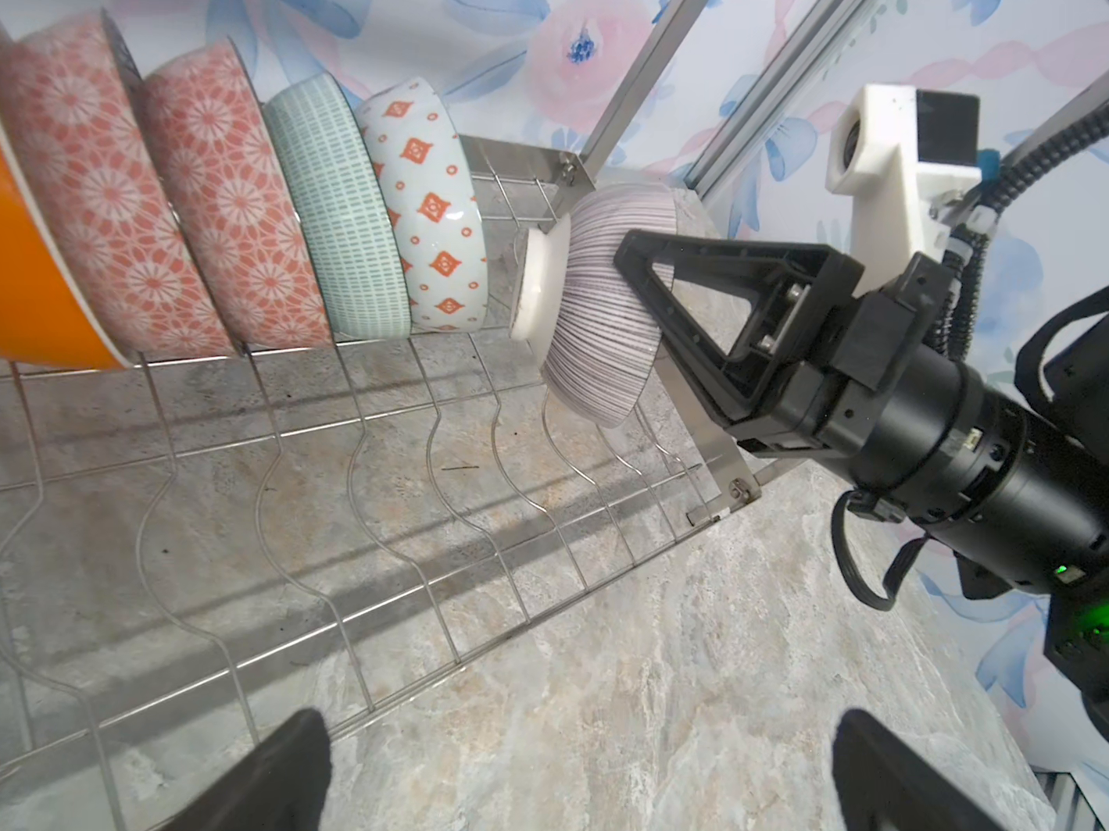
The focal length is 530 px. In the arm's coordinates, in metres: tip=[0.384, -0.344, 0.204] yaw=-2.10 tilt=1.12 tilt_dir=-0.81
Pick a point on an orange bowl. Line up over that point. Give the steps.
Orange bowl: at (8, 308)
Where the gripper would land: (370, 780)
Offset right in the image ~ -0.147 m
Offset up in the image ~ 0.109 m
Image right, in the arm's axes = (cos(yaw), sin(yaw)) = (cos(-2.10), sin(-2.10)) = (-0.505, -0.863)
Image up, in the arm's axes = (-sin(yaw), cos(yaw)) = (0.863, -0.505)
Move = offset right * image right + offset up * image up = -0.147 * (-0.505, -0.863) + 0.109 * (0.863, -0.505) = (0.168, 0.072) m
Goal = tip + move = (0.384, -0.344) + (0.168, 0.072) = (0.552, -0.272) m
Length of the move = sqrt(0.168**2 + 0.072**2) = 0.183 m
Lined up before moving (within 0.02 m)? 0.183 >= 0.02, so no
